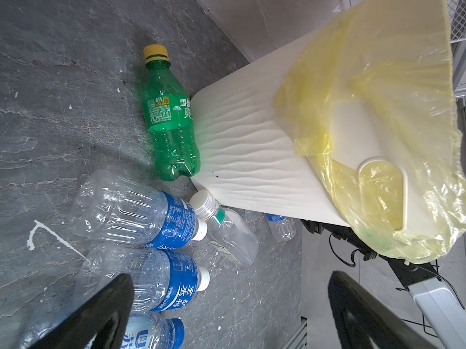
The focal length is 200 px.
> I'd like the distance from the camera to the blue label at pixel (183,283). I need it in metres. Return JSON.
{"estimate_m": 0.243}
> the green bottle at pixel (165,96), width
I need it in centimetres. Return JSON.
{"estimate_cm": 5.8}
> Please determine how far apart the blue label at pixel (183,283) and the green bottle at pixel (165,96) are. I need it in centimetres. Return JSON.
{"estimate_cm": 21.2}
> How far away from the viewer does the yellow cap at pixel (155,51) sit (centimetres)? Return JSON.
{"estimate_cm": 25.4}
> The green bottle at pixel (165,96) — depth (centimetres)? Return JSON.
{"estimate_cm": 24.4}
